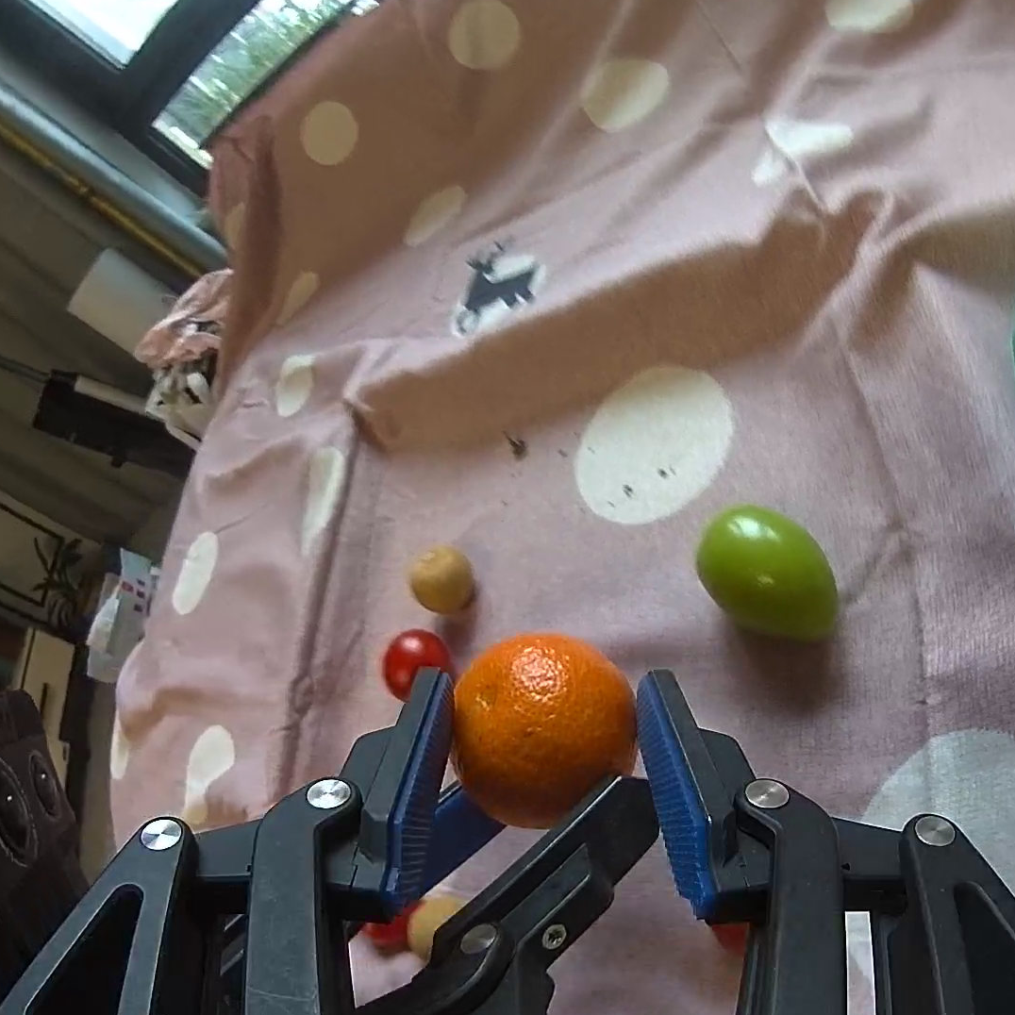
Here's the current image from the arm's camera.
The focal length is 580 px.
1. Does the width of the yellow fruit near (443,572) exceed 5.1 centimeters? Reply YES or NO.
NO
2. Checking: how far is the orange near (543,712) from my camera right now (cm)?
Estimated at 11.6 centimeters.
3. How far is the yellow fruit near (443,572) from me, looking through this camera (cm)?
About 23.3 centimeters.
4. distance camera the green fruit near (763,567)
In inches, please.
Maybe 5.9 inches.
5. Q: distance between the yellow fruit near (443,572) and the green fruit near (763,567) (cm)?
approx 13.1 centimeters
